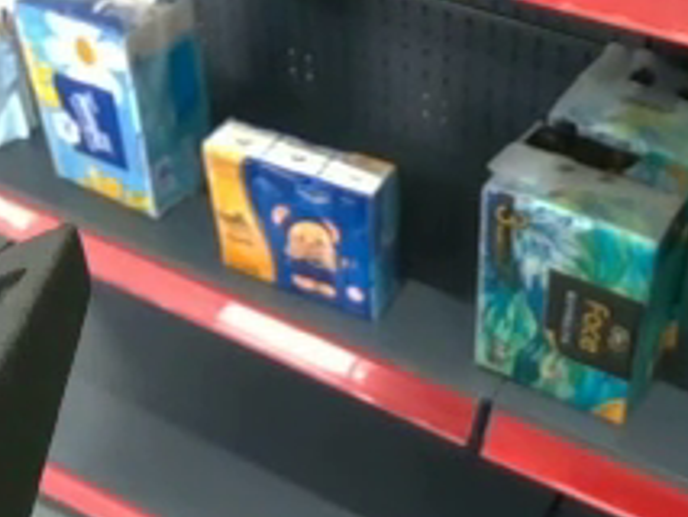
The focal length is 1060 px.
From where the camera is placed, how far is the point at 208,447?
47.93 inches

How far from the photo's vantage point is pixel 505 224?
2.435 feet

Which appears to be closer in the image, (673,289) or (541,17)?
(673,289)

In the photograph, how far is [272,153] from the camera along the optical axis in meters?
0.84

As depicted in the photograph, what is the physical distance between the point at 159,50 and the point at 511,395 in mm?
412

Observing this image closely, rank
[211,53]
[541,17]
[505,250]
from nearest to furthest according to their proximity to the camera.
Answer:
[505,250] < [541,17] < [211,53]

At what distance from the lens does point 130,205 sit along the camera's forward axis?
995mm

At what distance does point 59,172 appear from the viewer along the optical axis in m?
1.03

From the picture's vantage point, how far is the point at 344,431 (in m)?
1.23

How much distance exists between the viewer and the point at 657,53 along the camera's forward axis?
831mm

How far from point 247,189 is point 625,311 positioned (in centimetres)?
31.8

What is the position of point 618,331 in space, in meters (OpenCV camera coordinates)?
(0.194, 0.052, 0.741)

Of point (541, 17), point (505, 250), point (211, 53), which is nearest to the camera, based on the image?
point (505, 250)

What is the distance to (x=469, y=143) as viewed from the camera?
1002mm

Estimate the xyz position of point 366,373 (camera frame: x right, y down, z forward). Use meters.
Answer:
(0.019, 0.094, 0.860)

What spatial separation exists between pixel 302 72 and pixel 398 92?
111 mm

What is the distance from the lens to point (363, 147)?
1070 millimetres

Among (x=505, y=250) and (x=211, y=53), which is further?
(x=211, y=53)

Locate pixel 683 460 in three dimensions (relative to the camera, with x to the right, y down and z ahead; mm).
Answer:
(253, 151, 772)

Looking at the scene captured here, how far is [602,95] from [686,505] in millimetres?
308

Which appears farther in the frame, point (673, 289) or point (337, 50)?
point (337, 50)

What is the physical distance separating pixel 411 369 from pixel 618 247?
215 millimetres

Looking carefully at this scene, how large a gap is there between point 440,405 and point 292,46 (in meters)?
0.41
